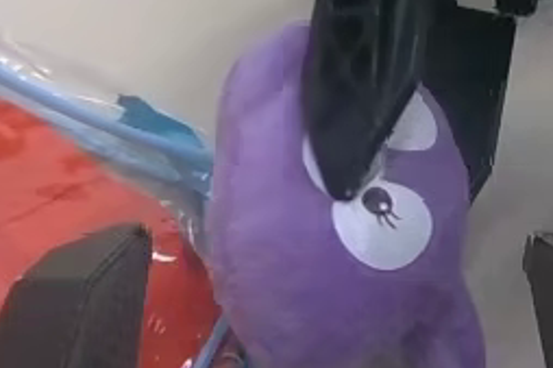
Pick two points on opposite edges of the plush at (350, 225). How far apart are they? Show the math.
Physical size ≈ 5.9 cm
Opposite edges: (207, 225), (464, 225)
Apparent size = 464 - 207 = 257 px
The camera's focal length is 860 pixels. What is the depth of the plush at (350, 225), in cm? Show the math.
Depth = focal length * physical size / apparent size = 860 * 5.9 / 257 = 19.7 cm
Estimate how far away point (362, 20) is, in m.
0.196
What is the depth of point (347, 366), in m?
0.202
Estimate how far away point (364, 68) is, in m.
0.191
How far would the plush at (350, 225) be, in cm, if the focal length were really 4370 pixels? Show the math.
Depth = focal length * physical size / apparent size = 4370 * 5.9 / 257 = 100.3 cm
